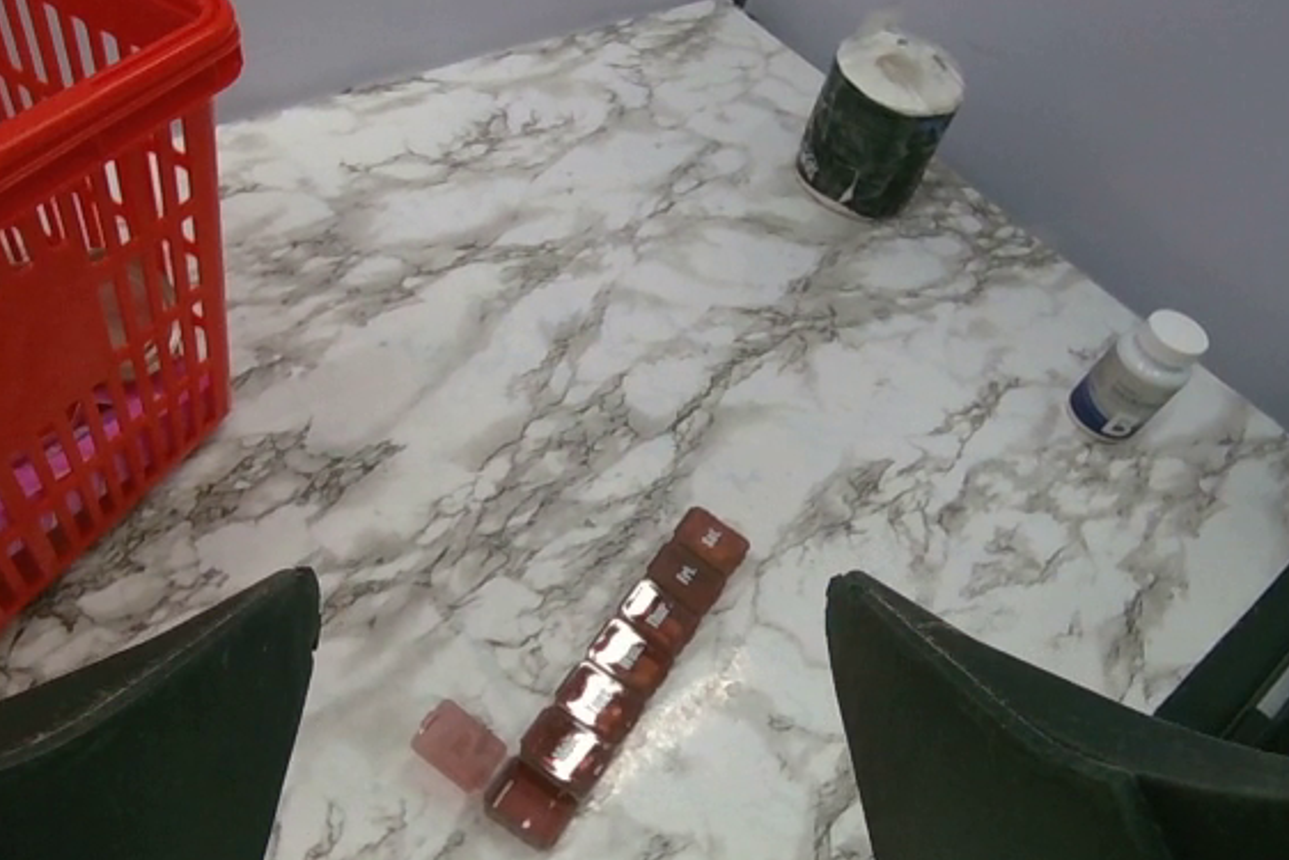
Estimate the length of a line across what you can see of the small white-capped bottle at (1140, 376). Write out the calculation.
True span: about 5.0 cm
Opposite edges: (1111, 346), (1166, 402)
Span in pixels = sqrt((1166 - 1111)^2 + (402 - 346)^2) = 78 px
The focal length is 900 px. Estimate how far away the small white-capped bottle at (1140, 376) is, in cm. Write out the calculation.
Depth = focal length * true span / span in pixels = 900 * 5.0 / 78 = 57.7 cm
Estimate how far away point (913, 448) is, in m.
0.59
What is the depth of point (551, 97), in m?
0.76
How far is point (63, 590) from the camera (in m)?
0.45
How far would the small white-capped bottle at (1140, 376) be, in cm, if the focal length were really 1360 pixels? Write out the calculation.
Depth = focal length * true span / span in pixels = 1360 * 5.0 / 78 = 87.2 cm
